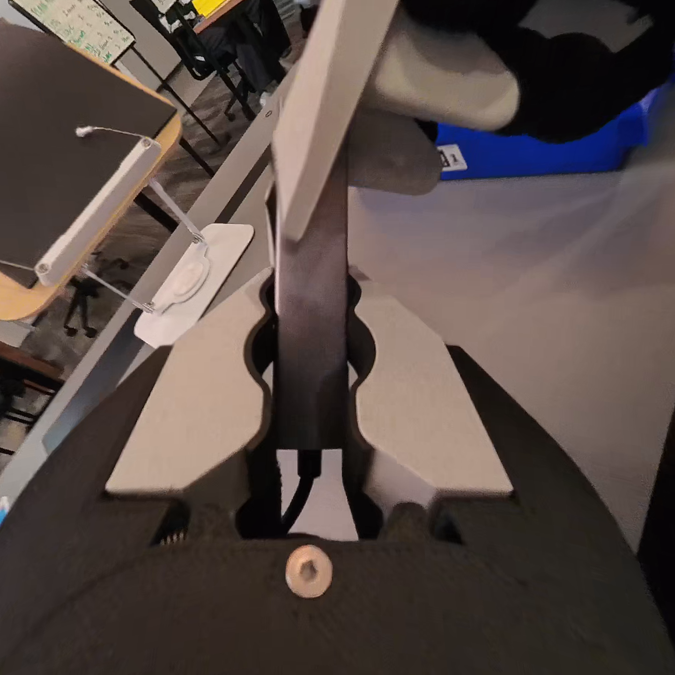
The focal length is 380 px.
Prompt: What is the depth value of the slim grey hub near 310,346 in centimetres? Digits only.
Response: 10.7

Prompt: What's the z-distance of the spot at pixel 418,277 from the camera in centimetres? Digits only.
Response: 34.0

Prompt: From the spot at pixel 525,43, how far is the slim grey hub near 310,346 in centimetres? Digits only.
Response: 10.0

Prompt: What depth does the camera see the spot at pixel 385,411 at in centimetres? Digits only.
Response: 7.9

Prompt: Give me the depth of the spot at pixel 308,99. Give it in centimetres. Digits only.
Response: 8.5

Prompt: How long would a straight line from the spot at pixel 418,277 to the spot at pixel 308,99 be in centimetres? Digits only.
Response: 26.6

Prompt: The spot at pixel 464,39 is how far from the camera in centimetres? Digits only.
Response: 9.5

